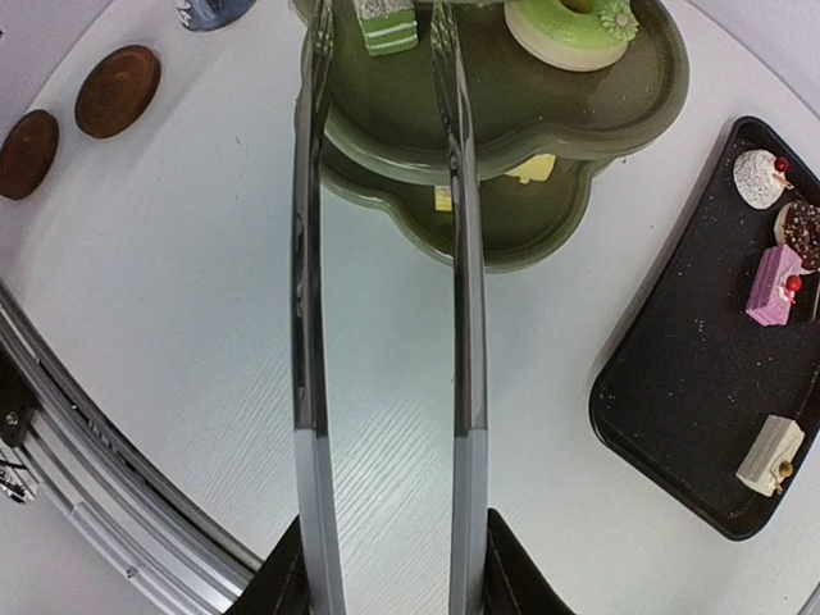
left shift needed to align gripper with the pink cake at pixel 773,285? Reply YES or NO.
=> NO.
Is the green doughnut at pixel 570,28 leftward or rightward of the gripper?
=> Right.
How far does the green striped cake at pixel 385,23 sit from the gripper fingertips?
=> 214 mm.
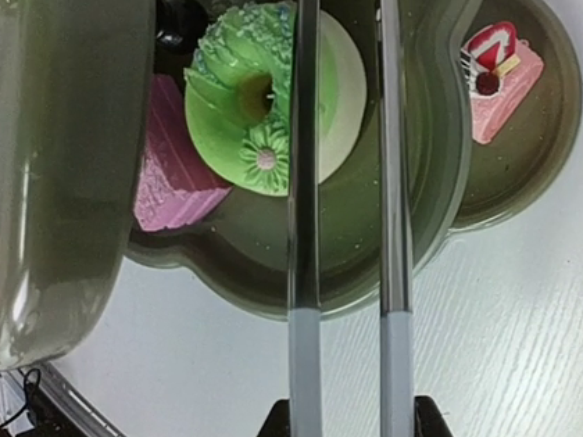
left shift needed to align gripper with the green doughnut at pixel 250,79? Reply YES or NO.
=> YES.
